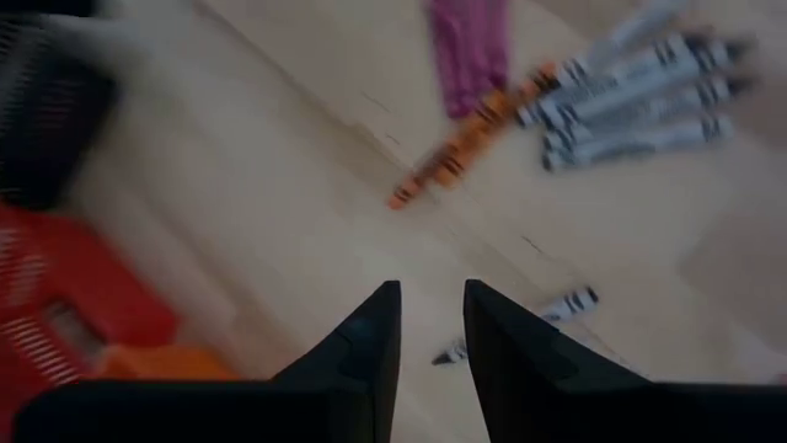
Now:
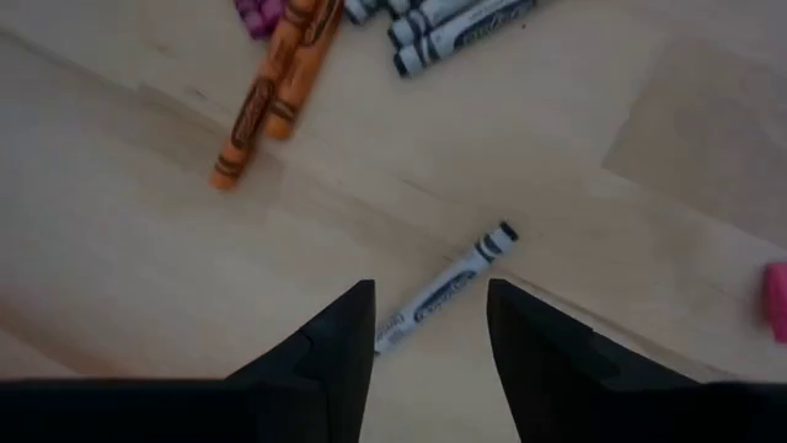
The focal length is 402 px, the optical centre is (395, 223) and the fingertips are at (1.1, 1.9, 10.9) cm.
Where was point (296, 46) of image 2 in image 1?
[479, 131]
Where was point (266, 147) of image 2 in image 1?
[431, 188]
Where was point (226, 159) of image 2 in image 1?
[405, 189]
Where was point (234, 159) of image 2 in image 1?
[410, 191]
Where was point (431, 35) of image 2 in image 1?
[573, 148]
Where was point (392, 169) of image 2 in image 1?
[519, 229]
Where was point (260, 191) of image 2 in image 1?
[419, 219]
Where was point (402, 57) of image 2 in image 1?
[550, 157]
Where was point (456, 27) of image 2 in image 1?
[593, 149]
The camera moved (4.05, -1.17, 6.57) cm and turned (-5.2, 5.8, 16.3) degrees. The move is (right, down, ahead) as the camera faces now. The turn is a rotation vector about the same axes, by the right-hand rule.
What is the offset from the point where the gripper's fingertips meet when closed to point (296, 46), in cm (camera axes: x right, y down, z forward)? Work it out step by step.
In image 1: (479, 131)
Lens distortion: small
Corrected for the turn = (479, 131) rotated by (5.2, -5.8, -16.3) degrees = (405, 79)
Parallax in x = 405 - 296 = 109 px
Pixels from centre = 405 - 395 = 10 px
Depth = (focal length · move right - pixels from centre · move ahead) / parallax = (402 · 4.05 - 10 · 6.57) / 109 = (1628.1 - 65.7) / 109 = 1562.4 / 109 = 14.3 cm
Right of the camera = (x - centre x) · depth / focal length = (296 - 395) · 14.3 / 402 = -3.5 cm
Down from the camera = (y - centre y) · depth / focal length = (46 - 223) · 14.3 / 402 = -6.3 cm
From the fingertips = (right, down, depth) - fingertips = (-3.5, -6.3, 14.3) - (1.1, 1.9, 10.9) = (-4.6, -8.2, 3.4) cm
Between the fingers? no
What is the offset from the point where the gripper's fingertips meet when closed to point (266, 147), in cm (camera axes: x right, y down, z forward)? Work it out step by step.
In image 1: (431, 188)
Lens distortion: small
Corrected for the turn = (431, 188) rotated by (5.2, -5.8, -16.3) degrees = (374, 148)
Parallax in x = 374 - 266 = 108 px
Pixels from centre = 374 - 395 = -21 px
Depth = (focal length · move right - pixels from centre · move ahead) / parallax = (402 · 4.05 - (-21) · 6.57) / 108 = (1628.1 - (-137.97)) / 108 = 1766.07 / 108 = 16.4 cm
Right of the camera = (x - centre x) · depth / focal length = (266 - 395) · 16.4 / 402 = -5.3 cm
Down from the camera = (y - centre y) · depth / focal length = (147 - 223) · 16.4 / 402 = -3.1 cm
From the fingertips = (right, down, depth) - fingertips = (-5.3, -3.1, 16.4) - (1.1, 1.9, 10.9) = (-6.4, -5.0, 5.5) cm
Between the fingers? no
